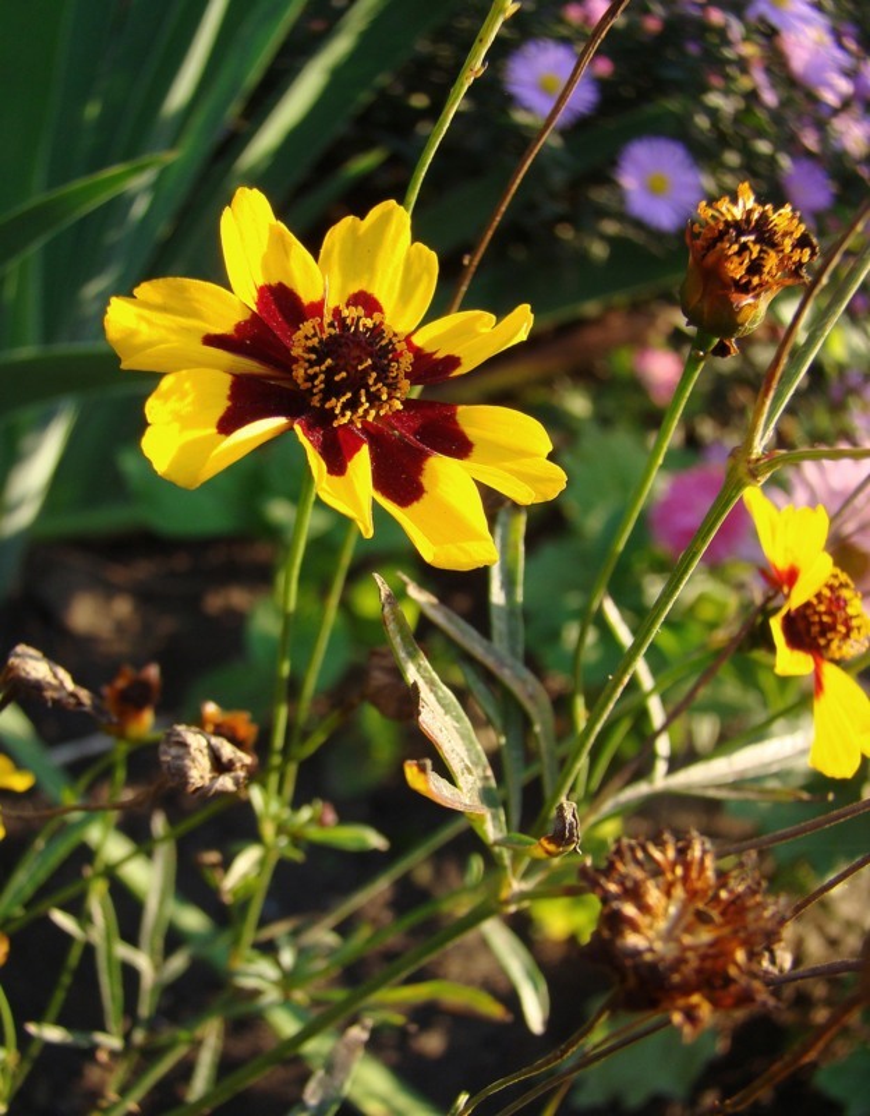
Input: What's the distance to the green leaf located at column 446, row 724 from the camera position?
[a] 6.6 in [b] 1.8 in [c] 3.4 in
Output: a
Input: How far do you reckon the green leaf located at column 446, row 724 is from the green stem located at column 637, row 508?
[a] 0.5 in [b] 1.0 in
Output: b
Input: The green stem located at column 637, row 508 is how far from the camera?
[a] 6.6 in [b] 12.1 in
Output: a
